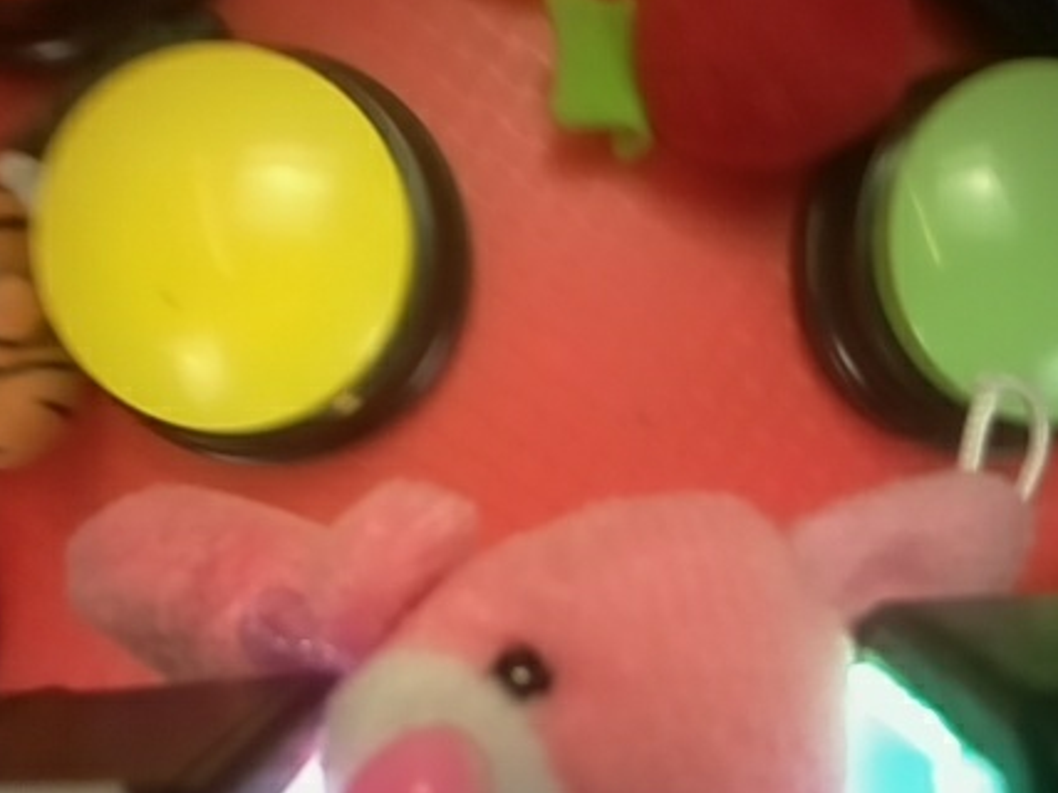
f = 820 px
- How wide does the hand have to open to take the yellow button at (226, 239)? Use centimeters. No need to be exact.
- About 7 centimeters, judging by the image.
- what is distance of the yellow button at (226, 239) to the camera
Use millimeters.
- Close to 146 millimeters.
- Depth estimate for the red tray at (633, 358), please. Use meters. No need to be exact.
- Roughly 0.19 meters.
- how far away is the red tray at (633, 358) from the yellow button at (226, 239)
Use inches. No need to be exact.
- Best guess: 3 inches.
